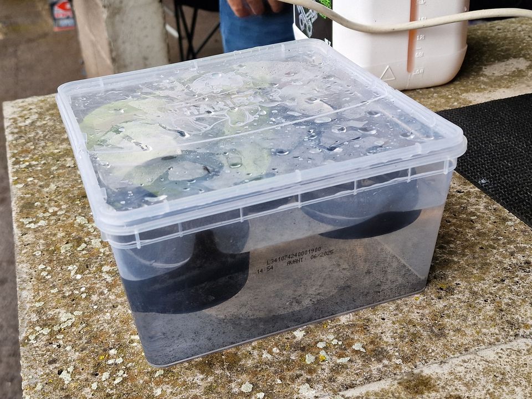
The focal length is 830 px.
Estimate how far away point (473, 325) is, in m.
0.47
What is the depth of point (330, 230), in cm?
43.9
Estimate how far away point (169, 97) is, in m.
0.52
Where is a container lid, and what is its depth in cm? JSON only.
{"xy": [240, 133], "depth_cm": 46.6}
